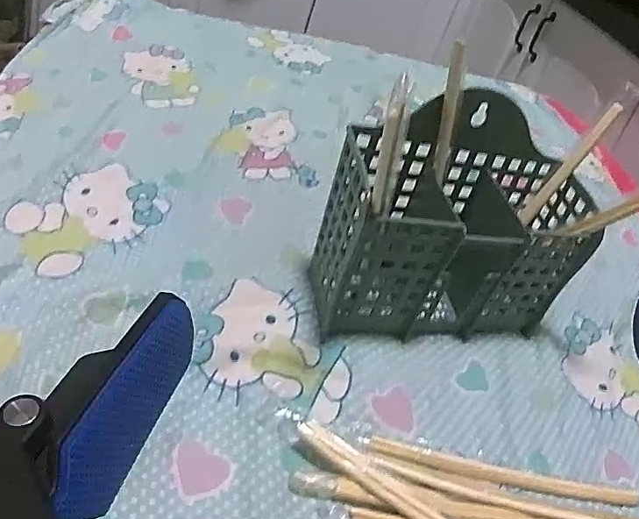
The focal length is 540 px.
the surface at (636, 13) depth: 34.9 inches
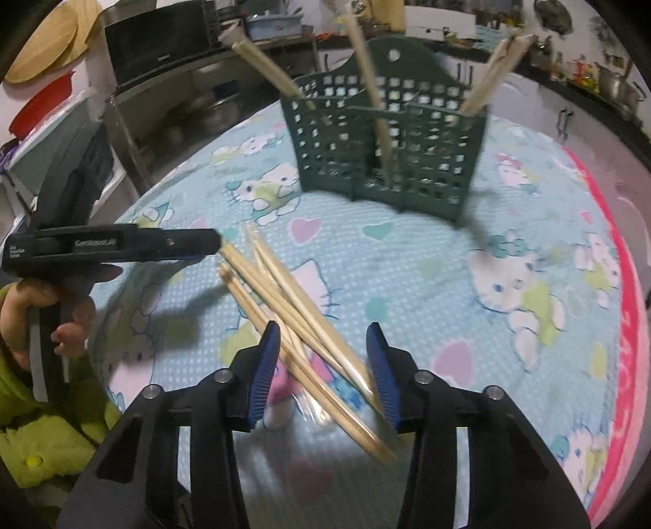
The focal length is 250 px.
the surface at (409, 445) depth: 4.3 inches
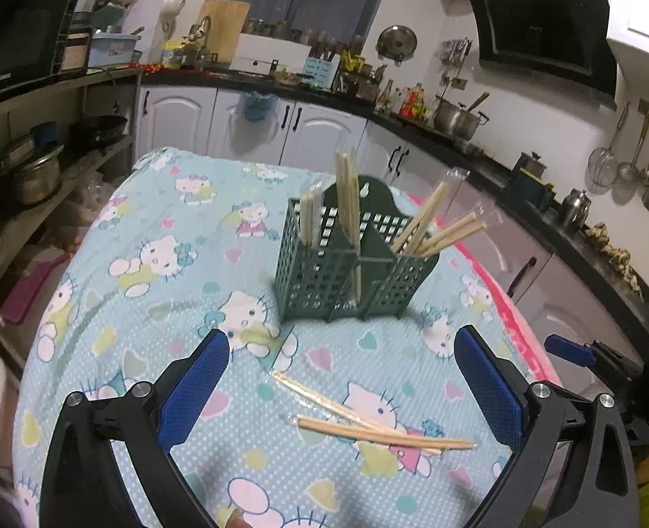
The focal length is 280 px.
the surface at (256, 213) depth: 19.2 inches
